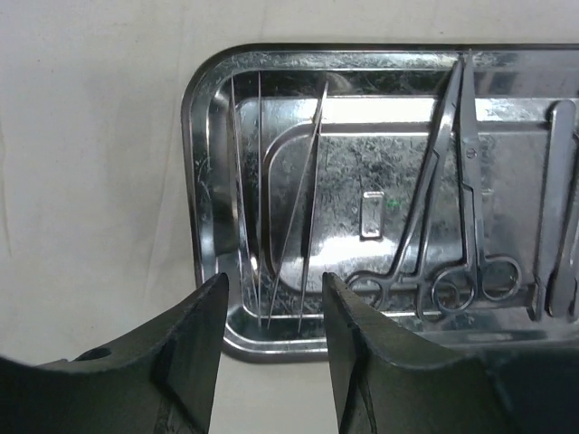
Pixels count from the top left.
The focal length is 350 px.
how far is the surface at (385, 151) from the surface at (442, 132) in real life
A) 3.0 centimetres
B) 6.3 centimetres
A) 3.0 centimetres
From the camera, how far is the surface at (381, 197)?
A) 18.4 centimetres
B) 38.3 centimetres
A) 18.4 centimetres
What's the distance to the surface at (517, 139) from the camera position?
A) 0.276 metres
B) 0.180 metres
B) 0.180 metres
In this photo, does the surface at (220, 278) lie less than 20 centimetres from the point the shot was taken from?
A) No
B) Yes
B) Yes
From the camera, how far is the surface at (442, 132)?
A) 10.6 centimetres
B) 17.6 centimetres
B) 17.6 centimetres
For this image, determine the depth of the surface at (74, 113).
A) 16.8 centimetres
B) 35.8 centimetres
A) 16.8 centimetres
